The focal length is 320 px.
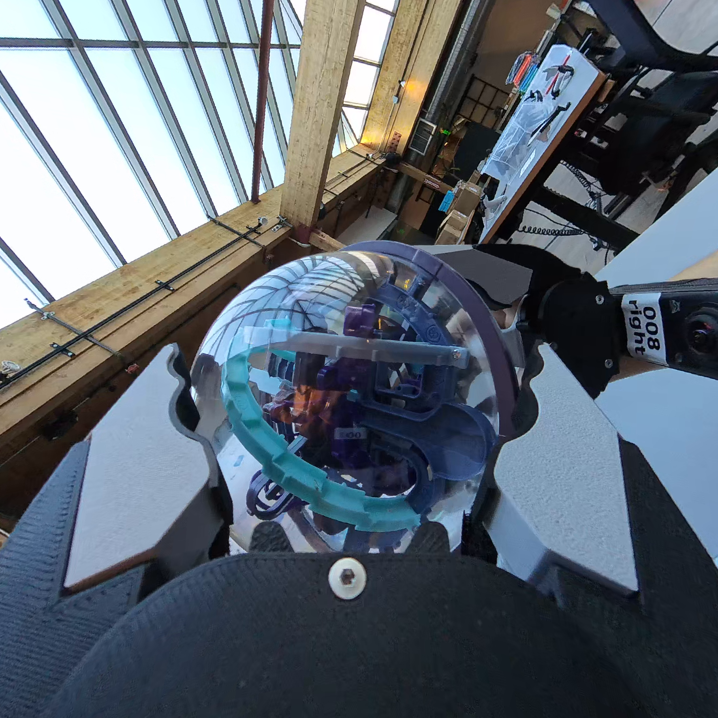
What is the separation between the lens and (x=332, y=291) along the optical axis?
0.136m

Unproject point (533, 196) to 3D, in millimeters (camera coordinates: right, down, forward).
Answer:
(824, -770, 1509)

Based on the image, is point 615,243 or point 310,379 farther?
point 615,243

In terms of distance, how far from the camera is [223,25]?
4445 millimetres

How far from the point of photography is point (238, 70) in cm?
475.4

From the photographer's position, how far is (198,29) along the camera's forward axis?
13.929ft

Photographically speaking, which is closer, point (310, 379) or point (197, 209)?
point (310, 379)

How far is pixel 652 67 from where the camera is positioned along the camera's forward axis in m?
1.332

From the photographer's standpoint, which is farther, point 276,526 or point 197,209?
point 197,209

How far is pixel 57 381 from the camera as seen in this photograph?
105.34 inches

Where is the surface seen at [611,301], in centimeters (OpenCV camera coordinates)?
(15.4, -3.5, 19.6)

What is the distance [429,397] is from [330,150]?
5090 millimetres

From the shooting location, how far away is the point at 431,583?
0.050m

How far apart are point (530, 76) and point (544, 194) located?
192.85 inches

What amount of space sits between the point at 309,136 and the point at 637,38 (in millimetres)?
3828

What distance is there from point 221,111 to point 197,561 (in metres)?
6.307

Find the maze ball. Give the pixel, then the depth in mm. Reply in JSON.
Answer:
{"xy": [348, 404], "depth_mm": 127}

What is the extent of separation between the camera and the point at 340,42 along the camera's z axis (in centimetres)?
344.7
